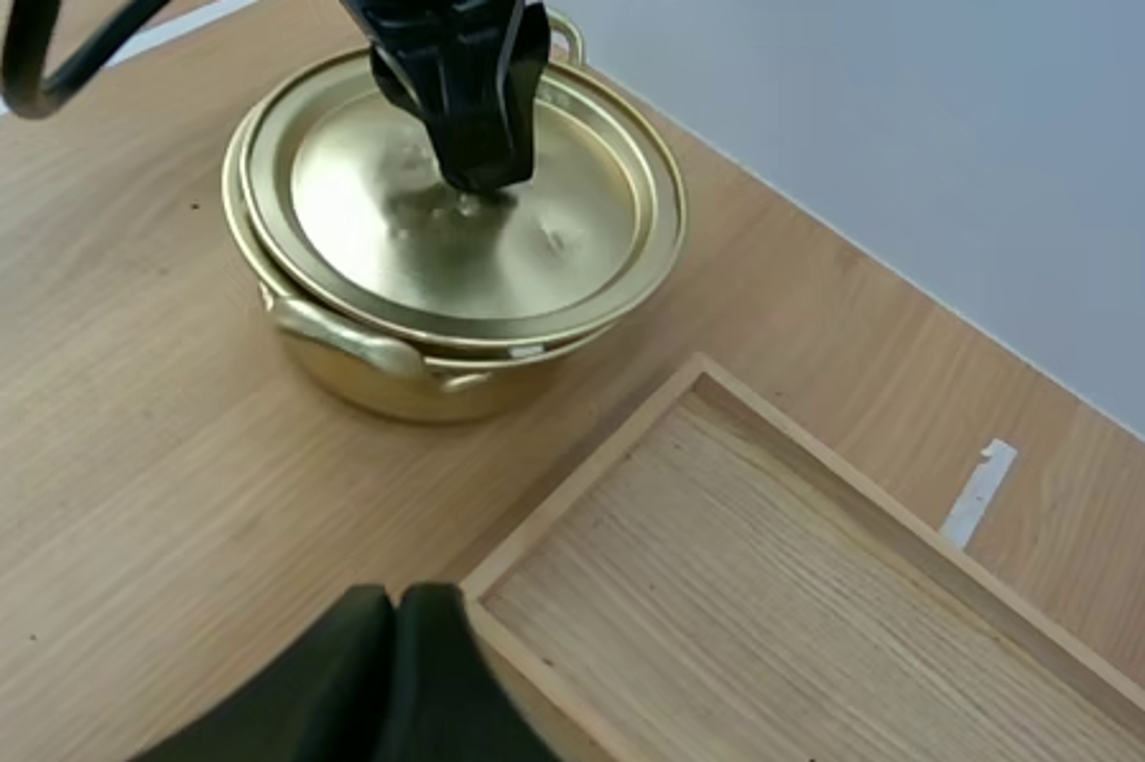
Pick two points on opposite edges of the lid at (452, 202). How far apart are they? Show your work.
Actual span ≈ 16.6 cm
Opposite edges: (243, 189), (681, 217)
Apparent span = √((681 - 243)² + (217 - 189)²) = 439 px
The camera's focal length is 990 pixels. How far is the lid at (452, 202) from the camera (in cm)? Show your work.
Distance = focal length · actual span / apparent span = 990 · 16.6 / 439 = 37.4 cm
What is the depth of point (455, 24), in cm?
29.1
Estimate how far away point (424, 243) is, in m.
0.356
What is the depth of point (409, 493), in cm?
37.9
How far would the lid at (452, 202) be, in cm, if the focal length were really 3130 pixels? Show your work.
Distance = focal length · actual span / apparent span = 3130 · 16.6 / 439 = 118.4 cm
